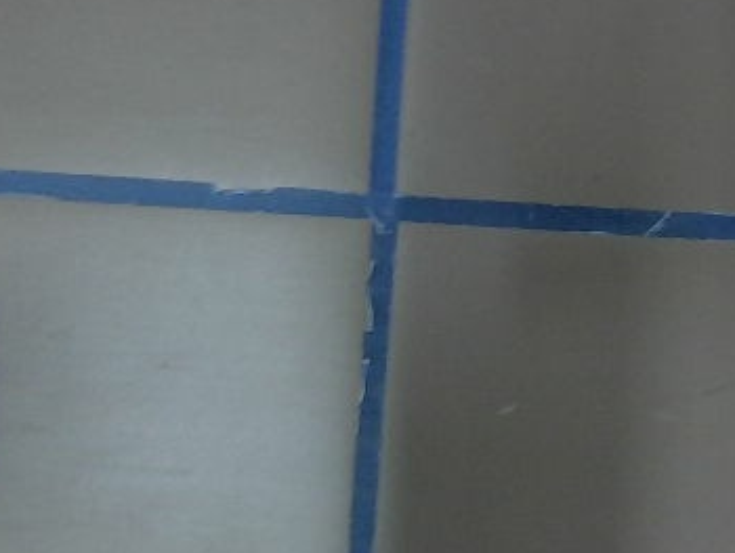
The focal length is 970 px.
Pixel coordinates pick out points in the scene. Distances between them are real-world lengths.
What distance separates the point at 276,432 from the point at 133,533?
0.225ft

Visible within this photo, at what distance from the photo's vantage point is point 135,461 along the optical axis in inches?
15.09

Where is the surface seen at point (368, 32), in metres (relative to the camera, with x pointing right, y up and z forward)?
(0.000, 0.089, 0.356)

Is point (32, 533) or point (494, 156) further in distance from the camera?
point (32, 533)

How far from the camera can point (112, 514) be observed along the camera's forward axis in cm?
38.7

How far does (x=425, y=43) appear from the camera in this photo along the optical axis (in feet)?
1.163

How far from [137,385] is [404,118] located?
5.62 inches

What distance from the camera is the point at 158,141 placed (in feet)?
1.203

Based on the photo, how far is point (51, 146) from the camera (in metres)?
0.370

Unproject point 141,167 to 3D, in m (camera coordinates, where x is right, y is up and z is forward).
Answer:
(-0.083, 0.041, 0.368)

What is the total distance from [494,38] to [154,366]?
177mm

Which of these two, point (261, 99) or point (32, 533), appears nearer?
point (261, 99)

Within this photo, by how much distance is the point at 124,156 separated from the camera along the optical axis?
0.368 metres

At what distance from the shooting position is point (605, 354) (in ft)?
1.196

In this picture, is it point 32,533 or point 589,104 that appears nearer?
point 589,104

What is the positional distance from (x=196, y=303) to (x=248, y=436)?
5.4cm

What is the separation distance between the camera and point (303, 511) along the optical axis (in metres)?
0.381

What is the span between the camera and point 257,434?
378 mm

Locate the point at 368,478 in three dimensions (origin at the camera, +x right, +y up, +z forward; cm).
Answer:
(0.1, -7.8, 37.8)

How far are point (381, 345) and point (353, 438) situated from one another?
0.123ft
